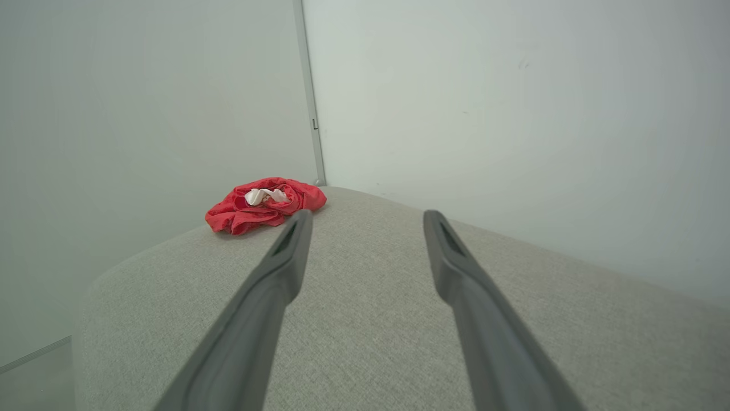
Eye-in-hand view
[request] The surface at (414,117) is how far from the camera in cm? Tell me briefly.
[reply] Close to 70.1 centimeters.
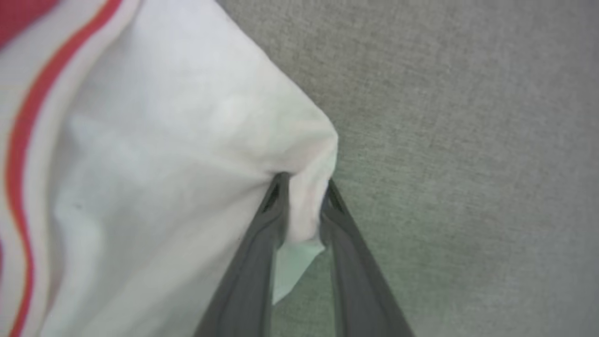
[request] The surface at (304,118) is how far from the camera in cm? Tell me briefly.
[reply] Close to 8.3 centimeters.
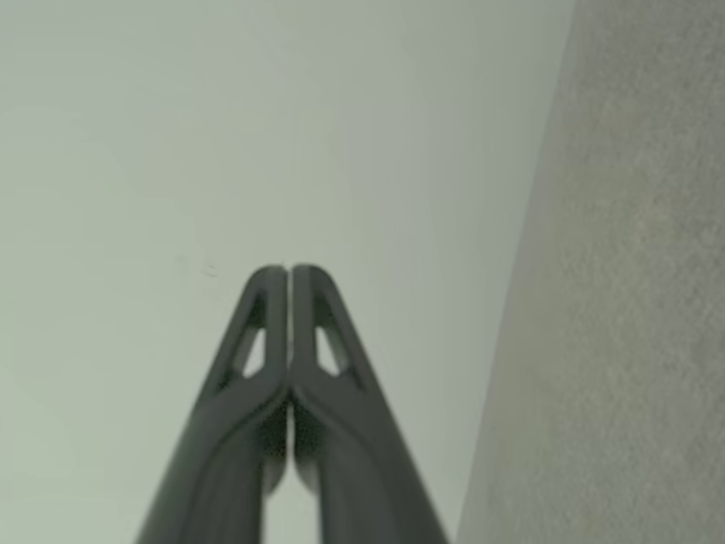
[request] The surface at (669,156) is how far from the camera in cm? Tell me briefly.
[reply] Close to 24.4 centimeters.
